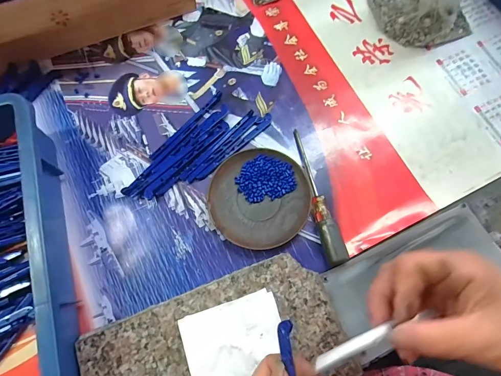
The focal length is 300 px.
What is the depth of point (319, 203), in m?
0.337
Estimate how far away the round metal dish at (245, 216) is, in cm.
35.0
